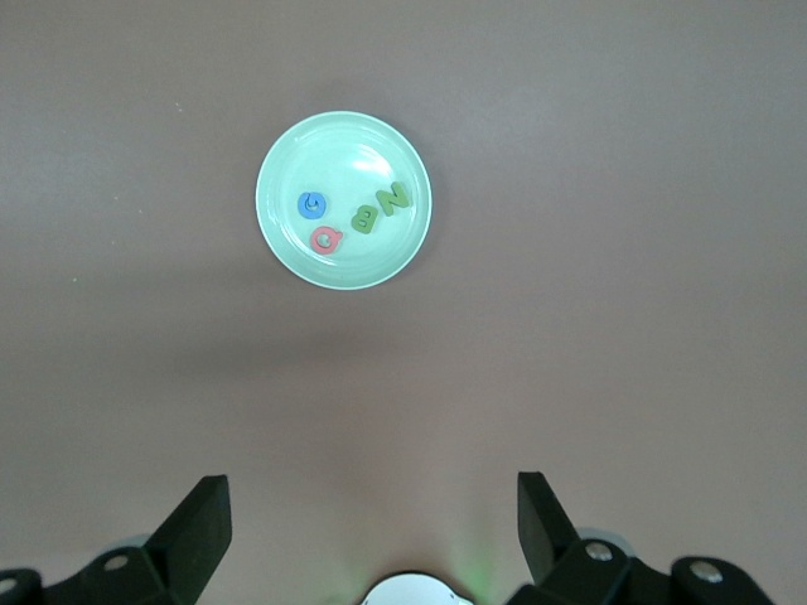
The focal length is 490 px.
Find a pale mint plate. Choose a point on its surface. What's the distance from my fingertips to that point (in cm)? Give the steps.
Where the fingertips would meet: pixel (374, 482), depth ≈ 16.4 cm
Pale mint plate: pixel (343, 195), depth ≈ 57.0 cm
Ahead = object depth − fingertip depth = 57.0 − 16.4 = 40.6 cm
Right of the fingertips ≈ -6.2 cm
Down from the fingertips ≈ -18.7 cm
Distance = √(ahead² + right² + down²) = √(40.6² + (-6.2)² + (-18.7)²) = 45.1 cm
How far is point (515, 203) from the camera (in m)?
0.579
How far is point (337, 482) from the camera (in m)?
0.663
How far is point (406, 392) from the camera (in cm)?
63.4
